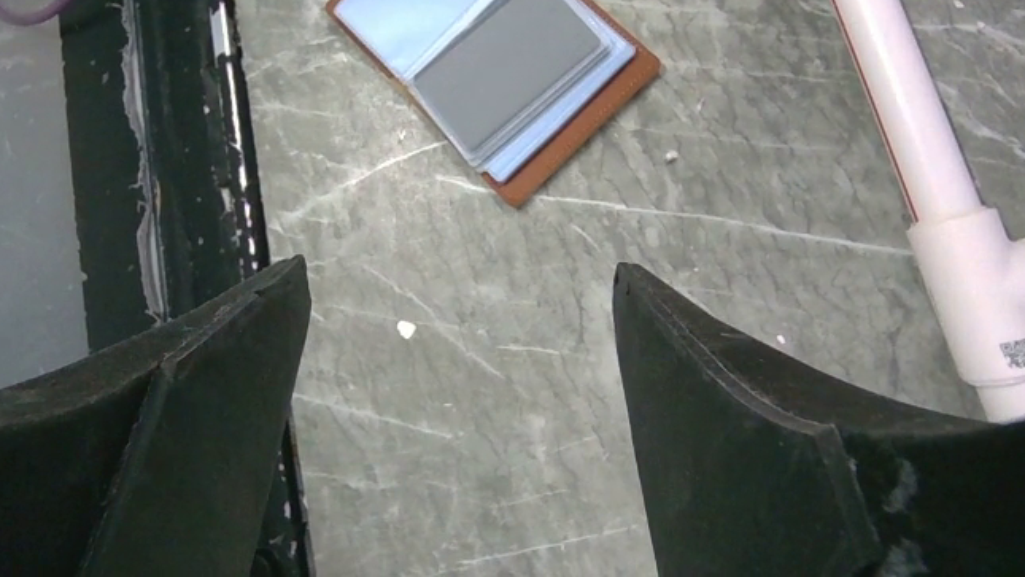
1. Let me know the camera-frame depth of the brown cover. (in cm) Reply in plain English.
The camera's distance to the brown cover comes out to 34 cm.
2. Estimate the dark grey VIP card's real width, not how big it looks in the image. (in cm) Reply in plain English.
The breadth of the dark grey VIP card is about 5 cm.
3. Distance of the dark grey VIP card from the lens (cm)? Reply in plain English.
The z-distance from the camera to the dark grey VIP card is 35 cm.
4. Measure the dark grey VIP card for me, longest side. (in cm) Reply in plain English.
In the real world, the longest dimension of the dark grey VIP card is about 9 cm.
